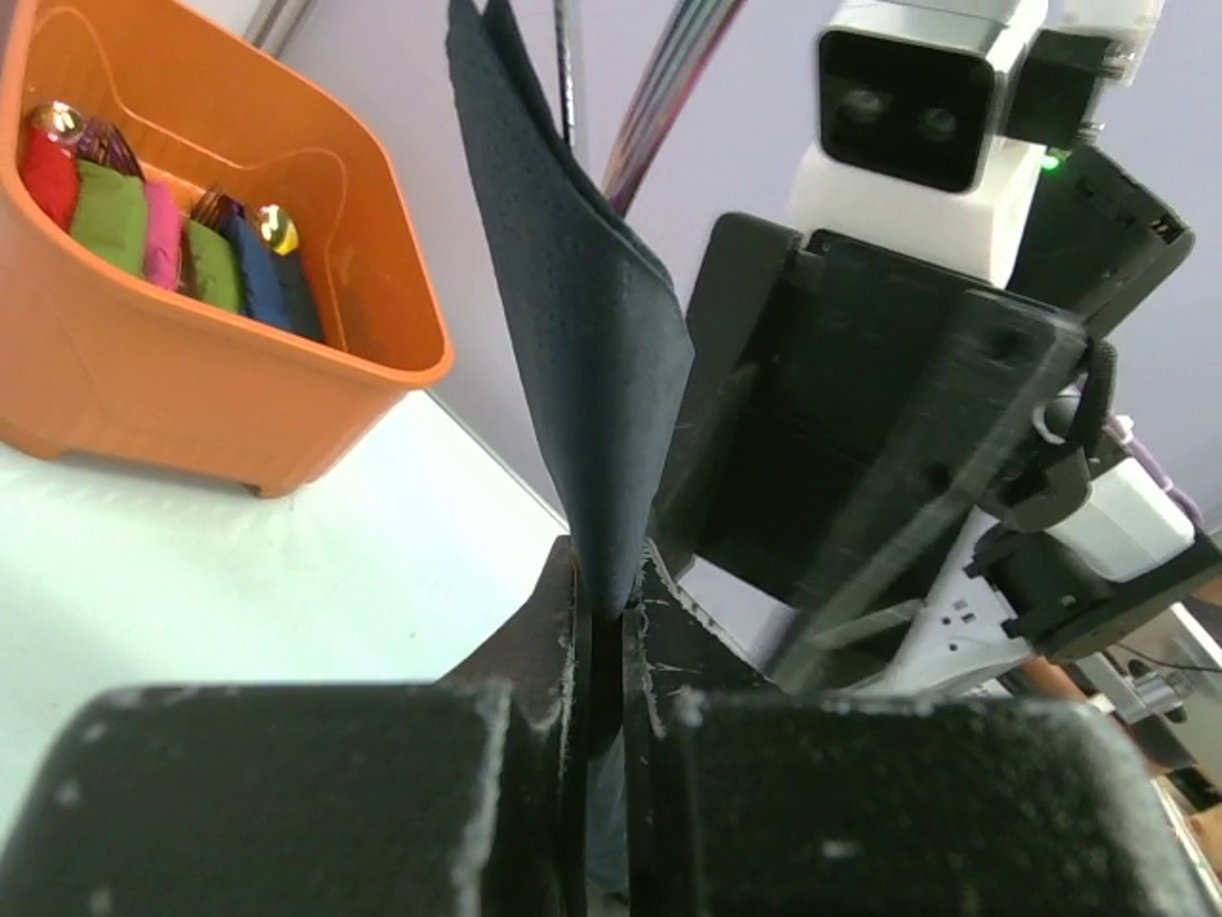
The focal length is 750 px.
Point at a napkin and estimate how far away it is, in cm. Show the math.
Position in the image: (573, 308)
Opposite edges: (504, 315), (667, 275)
Span in the image = sqrt((667 - 504)^2 + (315 - 275)^2) = 168 px
Actual span ≈ 2.1 cm
Depth = focal length * actual span / span in the image = 750 * 2.1 / 168 = 9.4 cm
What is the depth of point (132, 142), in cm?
64.4
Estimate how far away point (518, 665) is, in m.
0.084
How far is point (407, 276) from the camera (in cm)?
61.8
